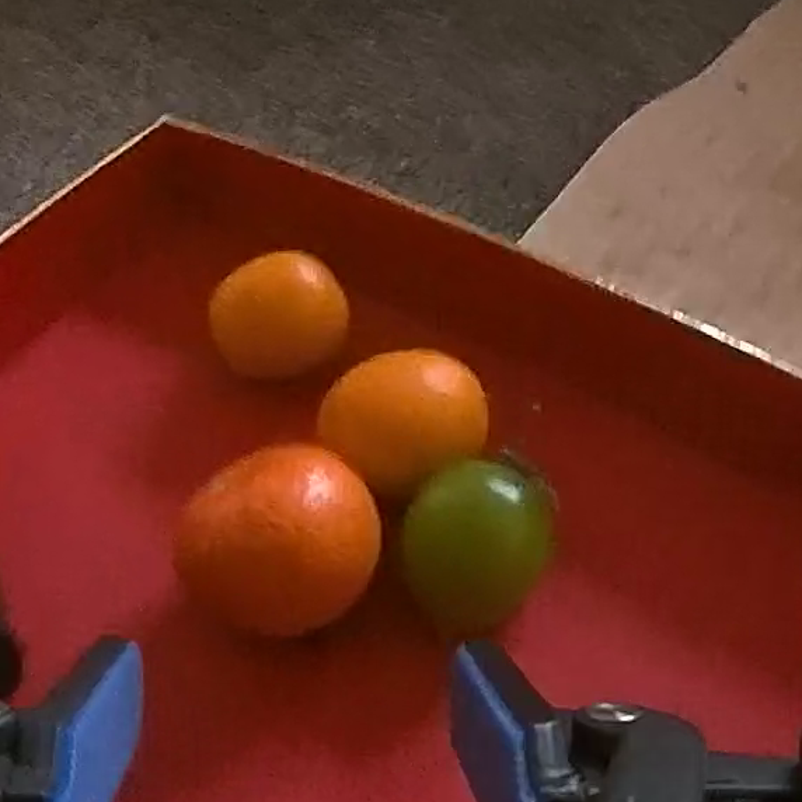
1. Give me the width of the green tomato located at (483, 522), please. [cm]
2.8 cm
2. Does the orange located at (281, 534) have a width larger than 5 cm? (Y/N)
N
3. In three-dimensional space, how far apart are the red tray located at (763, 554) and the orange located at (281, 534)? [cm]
10.4 cm
